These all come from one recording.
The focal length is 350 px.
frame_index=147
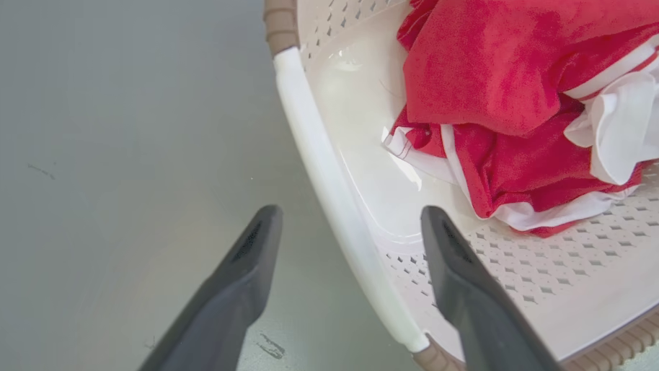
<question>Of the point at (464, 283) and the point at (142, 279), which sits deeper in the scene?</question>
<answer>point at (142, 279)</answer>
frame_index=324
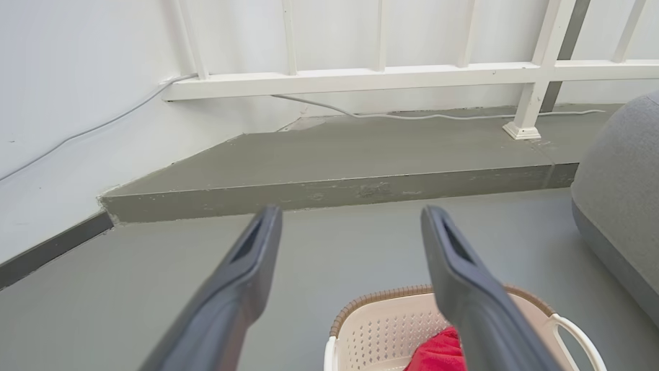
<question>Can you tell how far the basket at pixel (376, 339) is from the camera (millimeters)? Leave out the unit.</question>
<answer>466</answer>
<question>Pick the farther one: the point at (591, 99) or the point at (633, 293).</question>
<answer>point at (591, 99)</answer>
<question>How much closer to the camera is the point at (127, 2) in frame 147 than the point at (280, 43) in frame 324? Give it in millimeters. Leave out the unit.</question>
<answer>697</answer>
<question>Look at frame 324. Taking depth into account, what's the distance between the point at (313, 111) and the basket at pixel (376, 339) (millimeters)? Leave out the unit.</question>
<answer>740</answer>
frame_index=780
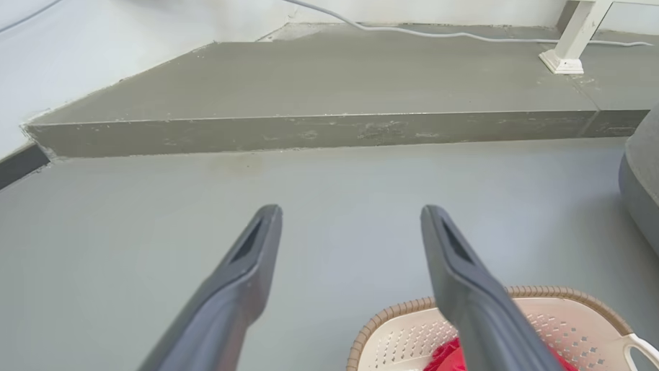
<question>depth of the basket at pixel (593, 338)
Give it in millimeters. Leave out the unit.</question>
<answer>348</answer>
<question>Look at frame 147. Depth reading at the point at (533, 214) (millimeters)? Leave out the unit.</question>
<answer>234</answer>
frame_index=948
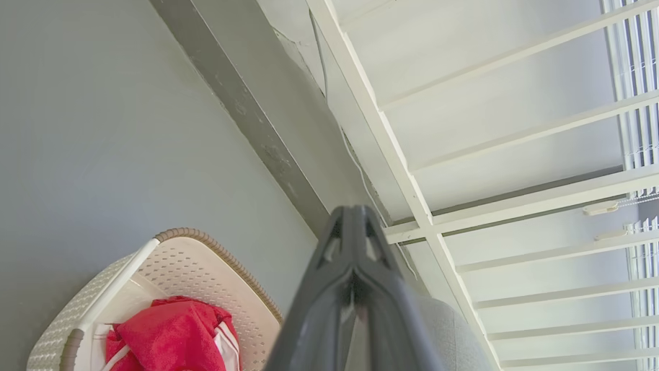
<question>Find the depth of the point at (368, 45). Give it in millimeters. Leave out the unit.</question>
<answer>944</answer>
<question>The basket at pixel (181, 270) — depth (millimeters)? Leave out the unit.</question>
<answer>491</answer>
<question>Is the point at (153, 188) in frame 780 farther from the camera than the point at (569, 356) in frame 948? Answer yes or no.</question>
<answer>No.</answer>
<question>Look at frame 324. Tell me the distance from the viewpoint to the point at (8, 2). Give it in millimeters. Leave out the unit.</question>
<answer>531</answer>
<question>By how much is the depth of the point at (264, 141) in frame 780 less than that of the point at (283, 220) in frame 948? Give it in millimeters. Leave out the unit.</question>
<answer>194</answer>
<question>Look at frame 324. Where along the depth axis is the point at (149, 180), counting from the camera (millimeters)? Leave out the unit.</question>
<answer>804</answer>
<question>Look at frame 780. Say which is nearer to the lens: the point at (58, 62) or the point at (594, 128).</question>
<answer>point at (58, 62)</answer>
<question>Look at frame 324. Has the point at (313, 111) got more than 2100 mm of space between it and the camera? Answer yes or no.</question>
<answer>No.</answer>
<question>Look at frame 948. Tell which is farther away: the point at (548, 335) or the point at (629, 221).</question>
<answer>point at (548, 335)</answer>
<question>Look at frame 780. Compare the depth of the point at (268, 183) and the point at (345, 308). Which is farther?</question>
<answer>point at (268, 183)</answer>
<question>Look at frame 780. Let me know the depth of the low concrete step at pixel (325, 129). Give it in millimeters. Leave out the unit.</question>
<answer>638</answer>
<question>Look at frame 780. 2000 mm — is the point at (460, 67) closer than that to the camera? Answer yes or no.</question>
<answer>Yes.</answer>
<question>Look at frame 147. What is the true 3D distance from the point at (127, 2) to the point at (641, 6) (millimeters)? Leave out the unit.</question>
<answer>302</answer>
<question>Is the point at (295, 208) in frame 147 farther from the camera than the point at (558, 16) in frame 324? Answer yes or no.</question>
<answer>No.</answer>
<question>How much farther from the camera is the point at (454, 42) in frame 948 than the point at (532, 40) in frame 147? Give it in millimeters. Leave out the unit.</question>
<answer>697</answer>
